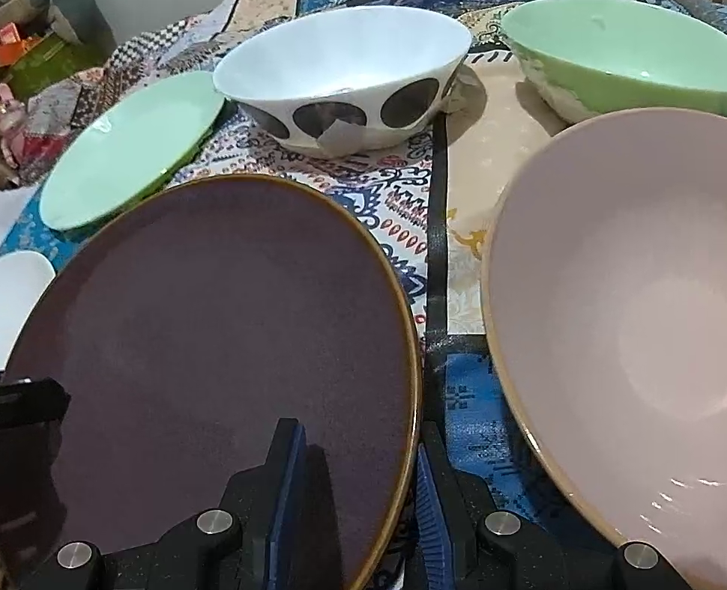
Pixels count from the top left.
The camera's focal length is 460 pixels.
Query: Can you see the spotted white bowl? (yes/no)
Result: yes
